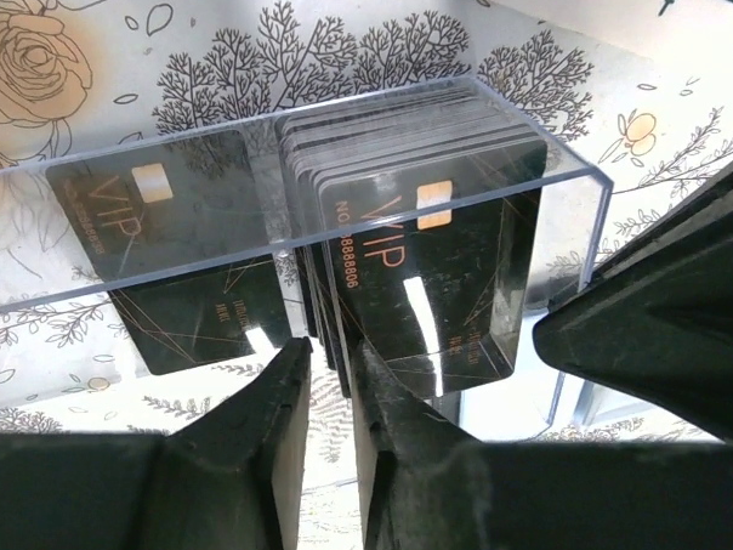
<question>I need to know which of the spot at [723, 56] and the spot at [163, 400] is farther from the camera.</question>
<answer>The spot at [163, 400]</answer>
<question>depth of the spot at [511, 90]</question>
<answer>6 inches</answer>
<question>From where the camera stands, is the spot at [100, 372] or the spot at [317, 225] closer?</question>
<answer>The spot at [317, 225]</answer>
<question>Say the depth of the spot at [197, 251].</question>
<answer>5 inches</answer>
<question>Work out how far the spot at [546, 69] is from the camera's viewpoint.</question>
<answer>6 inches</answer>
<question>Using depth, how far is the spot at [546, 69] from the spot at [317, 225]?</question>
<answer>3 inches</answer>
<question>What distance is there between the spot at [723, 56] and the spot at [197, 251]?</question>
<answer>7 inches</answer>
